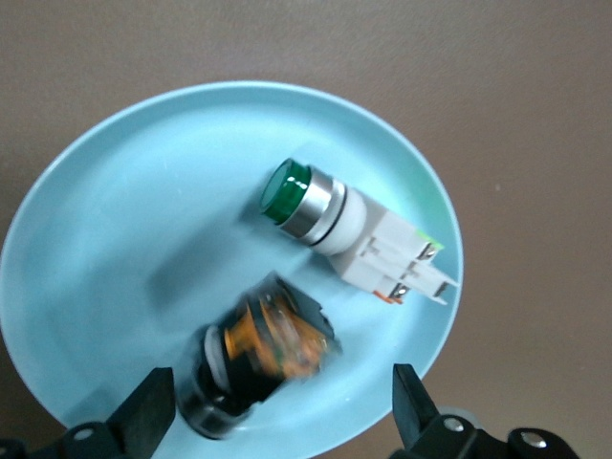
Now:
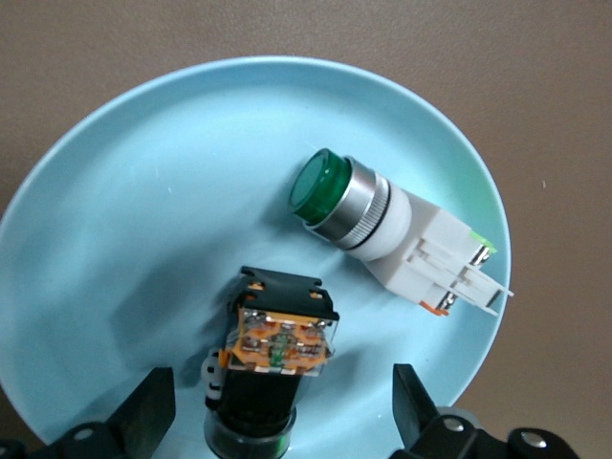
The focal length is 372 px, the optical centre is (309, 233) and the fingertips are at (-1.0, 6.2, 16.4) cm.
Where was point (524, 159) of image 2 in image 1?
[477, 165]
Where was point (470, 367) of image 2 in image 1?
[431, 351]
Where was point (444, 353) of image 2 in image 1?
[404, 337]
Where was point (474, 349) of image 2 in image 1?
[433, 334]
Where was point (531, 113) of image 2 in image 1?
[482, 124]
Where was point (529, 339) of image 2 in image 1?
[486, 327]
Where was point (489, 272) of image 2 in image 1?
[443, 266]
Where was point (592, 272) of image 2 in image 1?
[542, 266]
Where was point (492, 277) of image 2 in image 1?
[443, 271]
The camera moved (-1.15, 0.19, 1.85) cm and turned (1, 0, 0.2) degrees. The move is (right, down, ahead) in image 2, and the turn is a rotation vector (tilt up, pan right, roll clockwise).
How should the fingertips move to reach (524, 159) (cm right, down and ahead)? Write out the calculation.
Same point in image 1: (477, 165)
Lens distortion: small
Without the rotation = (477, 165) rotated by (-1, 0, -0.2) degrees = (476, 171)
Parallax in x = 476 - 524 = -48 px
Pixels from centre = 476 - 309 = 167 px
Depth = (focal length * move right - pixels from centre * move ahead) / parallax = (372 * (-1.15) - 167 * 1.85) / (-48) = (-427.8 - 308.95) / (-48) = -736.75 / (-48) = 15.3 cm
Right of the camera = (x - centre x) * depth / focal length = (524 - 309) * 15.3 / 372 = 8.8 cm
Down from the camera = (y - centre y) * depth / focal length = (159 - 233) * 15.3 / 372 = -3.0 cm
Offset = (right, down, depth) - fingertips = (8.8, -3.0, 15.3) - (-1.0, 6.2, 16.4) = (9.8, -9.2, -1.1) cm
If I closed now, would that point be between the fingertips? no
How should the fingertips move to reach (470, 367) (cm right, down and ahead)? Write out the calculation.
Same point in image 1: (431, 351)
Lens distortion: small
Without the rotation = (431, 351) rotated by (-1, 0, -0.2) degrees = (432, 358)
Parallax in x = 432 - 470 = -38 px
Pixels from centre = 432 - 309 = 123 px
Depth = (focal length * move right - pixels from centre * move ahead) / parallax = (372 * (-1.15) - 123 * 1.85) / (-38) = (-427.8 - 227.55) / (-38) = -655.35 / (-38) = 17.2 cm
Right of the camera = (x - centre x) * depth / focal length = (470 - 309) * 17.2 / 372 = 7.4 cm
Down from the camera = (y - centre y) * depth / focal length = (367 - 233) * 17.2 / 372 = 6.2 cm
Offset = (right, down, depth) - fingertips = (7.4, 6.2, 17.2) - (-1.0, 6.2, 16.4) = (8.4, 0.0, 0.8) cm
If I closed now, would that point be between the fingertips? no
